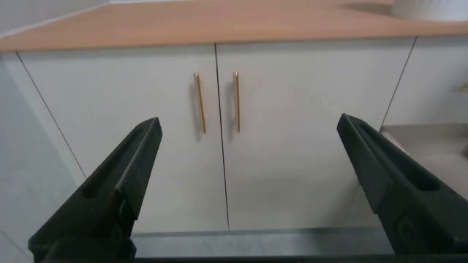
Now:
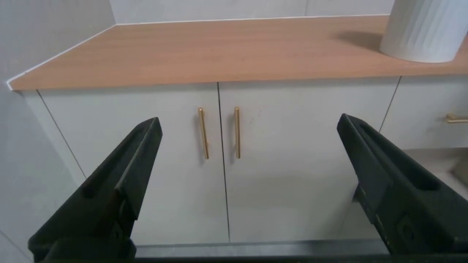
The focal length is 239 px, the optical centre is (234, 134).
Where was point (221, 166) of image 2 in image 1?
[220, 143]
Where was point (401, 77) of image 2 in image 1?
[416, 37]
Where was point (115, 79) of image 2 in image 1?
[103, 39]
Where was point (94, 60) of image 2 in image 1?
[83, 26]
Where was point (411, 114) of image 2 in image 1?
[425, 82]
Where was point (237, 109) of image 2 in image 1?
[236, 75]
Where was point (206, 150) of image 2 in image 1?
[203, 123]
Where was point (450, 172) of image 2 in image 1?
[463, 154]
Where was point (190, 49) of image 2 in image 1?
[186, 17]
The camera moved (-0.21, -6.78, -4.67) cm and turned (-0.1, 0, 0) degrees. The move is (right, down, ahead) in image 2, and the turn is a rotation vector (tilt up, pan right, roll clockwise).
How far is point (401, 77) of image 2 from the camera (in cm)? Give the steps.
In image 1: (416, 37)
Lens distortion: small
With the camera's turn undone = (416, 37) rotated by (0.1, 0, 0) degrees = (416, 37)
Parallax in y = 37 - 77 = -40 px
Pixels from centre = 37 - 134 = -97 px
Depth = (focal length * move down - pixels from centre * move ahead) / parallax = (239 * (-6.78) - (-97) * (-4.67)) / (-40) = (-1620.42 - 452.99) / (-40) = -2073.41 / (-40) = 51.8 cm
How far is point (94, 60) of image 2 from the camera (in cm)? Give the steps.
In image 1: (83, 26)
Lens distortion: small
With the camera's turn undone = (83, 26) rotated by (0.1, 0, 0) degrees = (83, 25)
Parallax in y = 25 - 60 = -35 px
Pixels from centre = 25 - 134 = -109 px
Depth = (focal length * move down - pixels from centre * move ahead) / parallax = (239 * (-6.78) - (-109) * (-4.67)) / (-35) = (-1620.42 - 509.03) / (-35) = -2129.45 / (-35) = 60.8 cm
